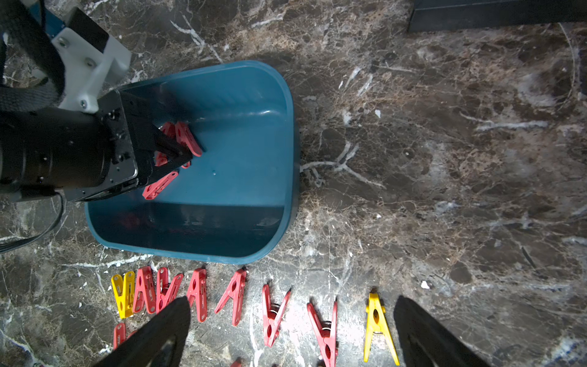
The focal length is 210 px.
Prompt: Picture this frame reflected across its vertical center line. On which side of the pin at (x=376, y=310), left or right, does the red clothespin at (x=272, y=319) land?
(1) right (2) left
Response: 1

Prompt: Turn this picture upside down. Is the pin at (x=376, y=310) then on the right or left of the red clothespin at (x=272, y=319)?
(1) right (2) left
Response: 2

